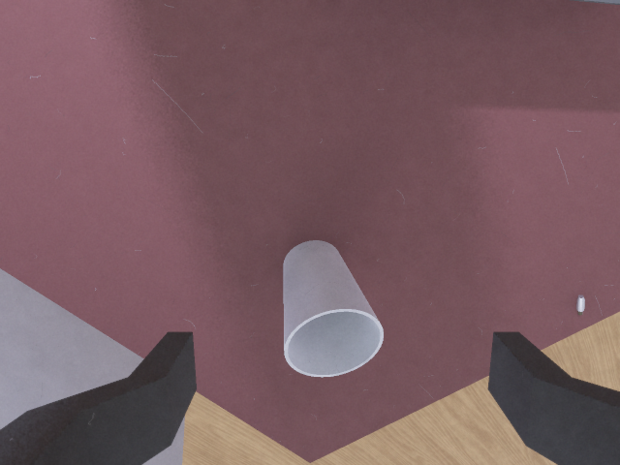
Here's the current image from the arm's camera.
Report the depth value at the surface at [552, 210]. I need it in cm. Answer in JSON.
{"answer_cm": 47.6}
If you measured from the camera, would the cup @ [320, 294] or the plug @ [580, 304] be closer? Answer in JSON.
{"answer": "cup"}
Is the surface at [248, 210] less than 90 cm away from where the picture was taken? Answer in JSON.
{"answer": true}
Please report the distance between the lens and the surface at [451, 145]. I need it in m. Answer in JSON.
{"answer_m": 0.405}
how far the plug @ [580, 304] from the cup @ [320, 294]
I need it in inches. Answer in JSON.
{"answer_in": 15.9}
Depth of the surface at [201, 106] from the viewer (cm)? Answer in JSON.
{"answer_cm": 34.4}
